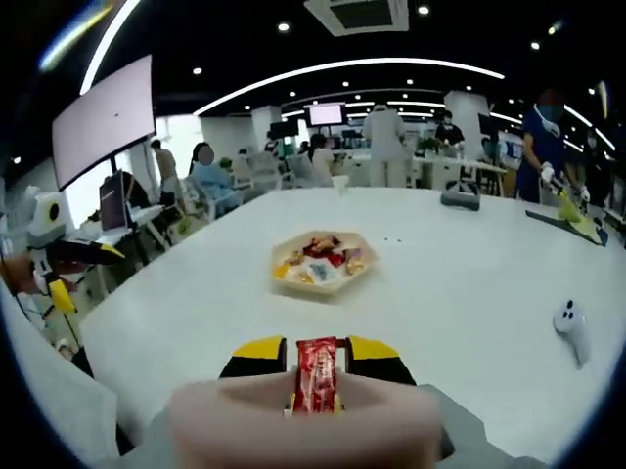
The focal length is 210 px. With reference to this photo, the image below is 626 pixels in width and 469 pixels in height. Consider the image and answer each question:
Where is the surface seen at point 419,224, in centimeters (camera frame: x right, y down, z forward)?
(29.7, -5.2, 54.8)

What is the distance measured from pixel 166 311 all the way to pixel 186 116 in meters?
5.767

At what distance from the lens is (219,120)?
186.52 inches

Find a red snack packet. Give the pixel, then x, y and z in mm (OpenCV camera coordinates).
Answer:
(316, 375), at (0, 86, 113)

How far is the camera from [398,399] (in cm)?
4.7

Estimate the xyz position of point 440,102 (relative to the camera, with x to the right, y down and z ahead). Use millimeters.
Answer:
(3617, -4095, 4200)

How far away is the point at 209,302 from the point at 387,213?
1.878 ft

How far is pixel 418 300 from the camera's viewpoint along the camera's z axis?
11.54 inches

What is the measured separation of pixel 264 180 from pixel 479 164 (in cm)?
310.1

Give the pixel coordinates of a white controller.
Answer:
(570, 322)

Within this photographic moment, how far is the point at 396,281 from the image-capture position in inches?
13.49

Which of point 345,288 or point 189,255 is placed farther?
point 189,255

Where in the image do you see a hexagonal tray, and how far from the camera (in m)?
(323,267), 0.381 m

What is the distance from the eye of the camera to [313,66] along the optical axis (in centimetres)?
279.8

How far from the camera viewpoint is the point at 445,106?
12.792 ft

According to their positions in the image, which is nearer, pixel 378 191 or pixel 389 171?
pixel 378 191

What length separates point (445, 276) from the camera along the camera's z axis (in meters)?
0.330

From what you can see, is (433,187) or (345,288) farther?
(433,187)

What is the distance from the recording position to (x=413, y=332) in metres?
0.240

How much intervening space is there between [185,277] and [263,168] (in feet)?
7.579
